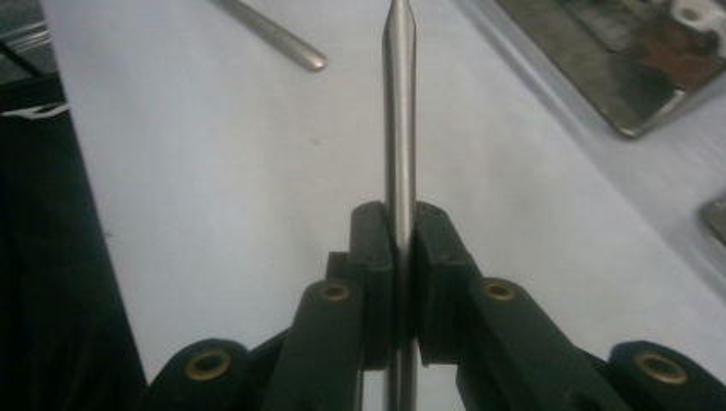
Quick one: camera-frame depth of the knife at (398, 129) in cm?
approximately 8.6 cm
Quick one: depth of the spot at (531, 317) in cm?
approximately 6.1 cm
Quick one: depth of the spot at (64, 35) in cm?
approximately 22.2 cm
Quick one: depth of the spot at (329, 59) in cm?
approximately 22.0 cm
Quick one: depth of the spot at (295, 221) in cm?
approximately 18.0 cm
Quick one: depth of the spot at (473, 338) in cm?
approximately 6.3 cm
